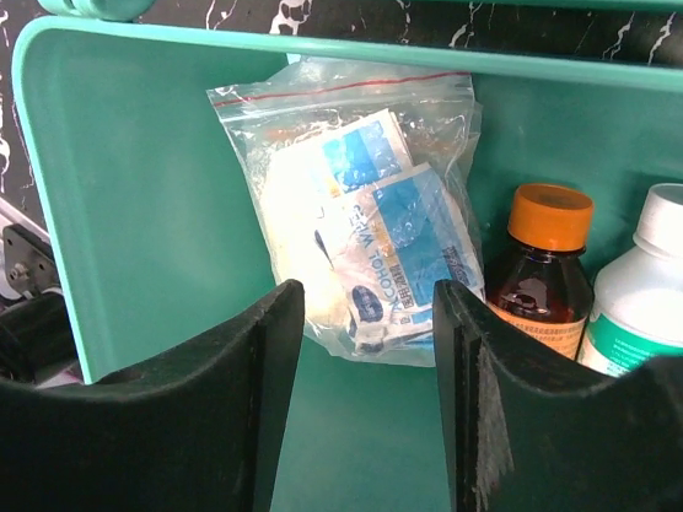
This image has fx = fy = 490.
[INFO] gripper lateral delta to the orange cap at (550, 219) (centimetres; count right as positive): 6.3
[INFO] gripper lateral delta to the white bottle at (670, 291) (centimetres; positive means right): 9.7
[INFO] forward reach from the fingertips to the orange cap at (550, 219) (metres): 0.027
